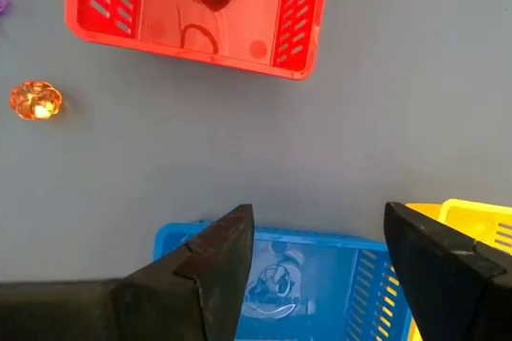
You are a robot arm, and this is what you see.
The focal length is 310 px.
In 3D, how far are the fingertips from the blue basket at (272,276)?
(A) 89 mm
(B) 62 mm
(C) 129 mm

C

Estimate the left/right move needed to align the gripper with the orange pumpkin.
(A) right by 152 mm
(B) left by 152 mm

B

Is the orange pumpkin higher or lower than the gripper's aim point in the wrist camera, and by what distance?
(A) up by 32 mm
(B) down by 32 mm

A

Given the gripper's current pointing direction, how far ahead of the fingertips is the orange pumpkin?
(A) 77 mm
(B) 138 mm

A

